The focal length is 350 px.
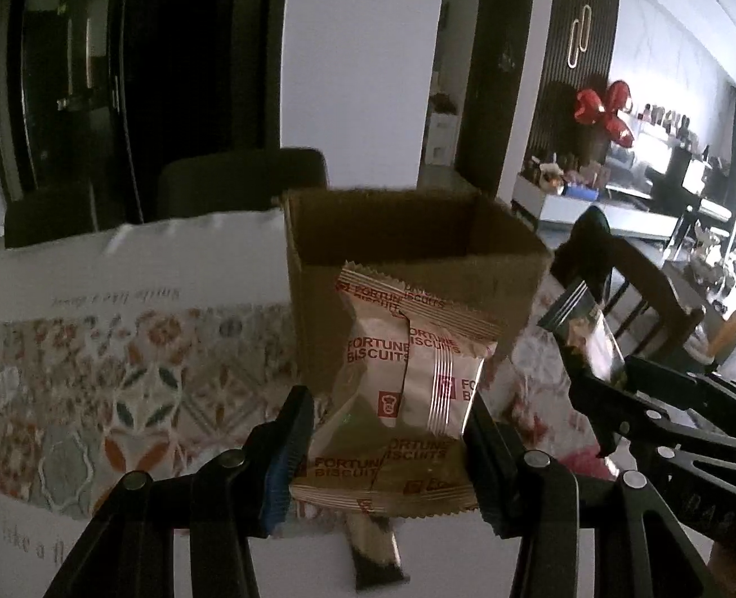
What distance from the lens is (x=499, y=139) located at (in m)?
2.57

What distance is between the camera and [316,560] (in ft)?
0.67

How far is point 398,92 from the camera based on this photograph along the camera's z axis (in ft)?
3.99

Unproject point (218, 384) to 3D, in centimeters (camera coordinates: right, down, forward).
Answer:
(-15.7, 8.8, 33.0)

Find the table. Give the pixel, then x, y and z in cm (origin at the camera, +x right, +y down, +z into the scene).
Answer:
(209, 263), at (-24.9, -5.7, 50.3)

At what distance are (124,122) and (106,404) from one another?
4.734ft

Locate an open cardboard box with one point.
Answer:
(416,255)

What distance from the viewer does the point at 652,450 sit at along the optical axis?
93 mm

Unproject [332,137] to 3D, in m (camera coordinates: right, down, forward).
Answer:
(-0.148, -0.651, 1.289)

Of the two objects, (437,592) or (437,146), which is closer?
(437,592)

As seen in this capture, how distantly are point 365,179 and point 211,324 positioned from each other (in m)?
1.19

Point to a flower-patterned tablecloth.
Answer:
[106,374]

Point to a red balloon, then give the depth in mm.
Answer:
(619, 131), 1788 mm

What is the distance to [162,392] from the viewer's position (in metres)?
0.31

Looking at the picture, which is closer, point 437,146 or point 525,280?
point 525,280

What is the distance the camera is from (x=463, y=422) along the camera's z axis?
9.2 centimetres

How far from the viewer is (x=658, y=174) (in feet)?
7.92

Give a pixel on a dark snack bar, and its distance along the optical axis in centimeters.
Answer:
[377,559], 20.2 centimeters

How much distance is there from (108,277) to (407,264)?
20.04 inches

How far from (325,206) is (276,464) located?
1.033ft

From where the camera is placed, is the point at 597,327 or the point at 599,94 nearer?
the point at 597,327

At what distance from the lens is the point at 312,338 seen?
10.86 inches
